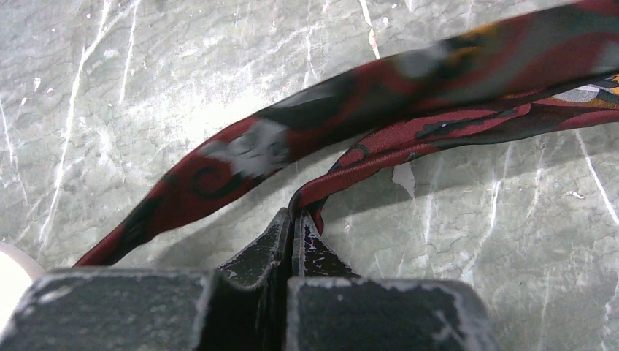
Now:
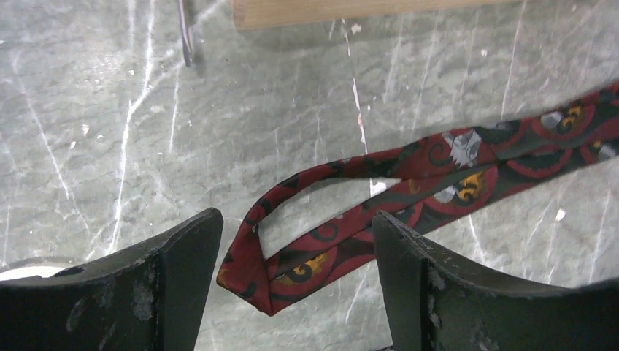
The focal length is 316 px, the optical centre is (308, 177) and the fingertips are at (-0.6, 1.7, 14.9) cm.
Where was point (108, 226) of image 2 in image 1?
[47, 196]
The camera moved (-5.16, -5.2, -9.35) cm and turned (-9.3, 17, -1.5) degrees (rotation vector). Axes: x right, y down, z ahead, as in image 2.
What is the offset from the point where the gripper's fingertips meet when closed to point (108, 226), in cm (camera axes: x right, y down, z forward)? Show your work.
Match in image 1: (47, 196)
Lens distortion: small
Without the rotation = (47, 196) rotated by (9.3, -17, 1.5) degrees = (-173, 130)
Shift in x = -173 − 108 = -281 px
Pixels from centre = -173 − 308 = -481 px
Depth = (focal length × move right − pixels from centre × move ahead) ÷ shift = (316 × (-5.16) − (-481) × (-9.35)) ÷ (-281) = (-1630.56 − 4497.35) ÷ (-281) = -6127.91 ÷ (-281) = 21.8 cm
Right of the camera ≈ -14.0 cm
Down from the camera ≈ 3.4 cm
From the fingertips = (right, down, depth) − fingertips = (-14.0, 3.4, 21.8) − (-0.6, 1.7, 14.9) = (-13.4, 1.7, 6.9) cm
Between the fingers? no
